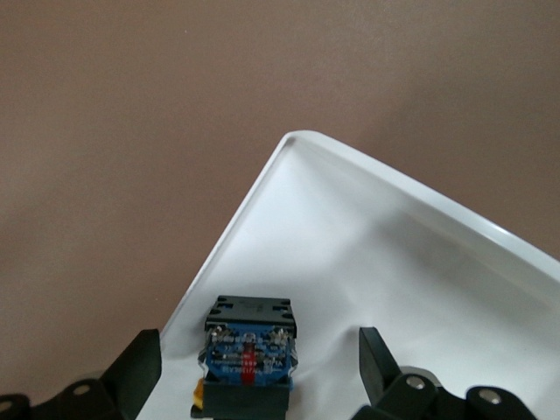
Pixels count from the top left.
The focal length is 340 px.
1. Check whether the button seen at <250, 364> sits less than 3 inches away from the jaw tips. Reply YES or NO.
YES
